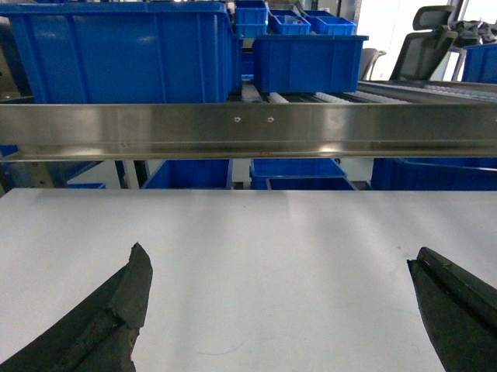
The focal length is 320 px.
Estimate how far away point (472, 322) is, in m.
0.072
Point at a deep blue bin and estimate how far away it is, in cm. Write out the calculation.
Position in the image: (296, 63)
Opposite edges: (255, 63), (359, 63)
Apparent size = 359 - 255 = 104 px
Actual size ~ 32.2 cm
Distance = focal length * actual size / apparent size = 320 * 32.2 / 104 = 99.1 cm
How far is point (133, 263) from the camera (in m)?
0.091
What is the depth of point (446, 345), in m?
0.083
